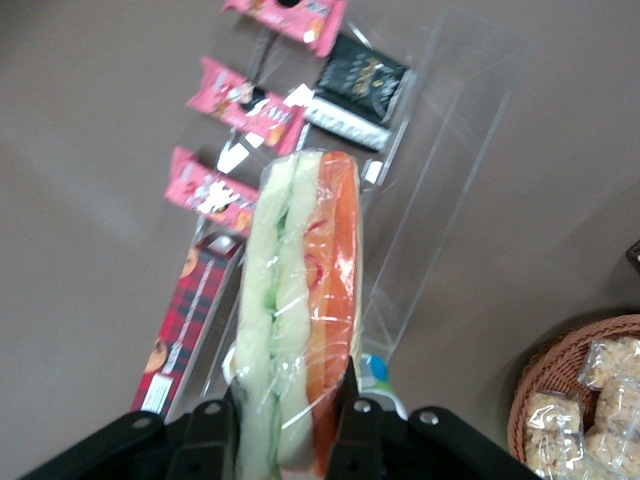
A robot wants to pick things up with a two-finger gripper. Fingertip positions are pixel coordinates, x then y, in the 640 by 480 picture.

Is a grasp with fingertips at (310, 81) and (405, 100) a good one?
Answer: Yes

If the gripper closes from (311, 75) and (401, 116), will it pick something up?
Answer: Yes

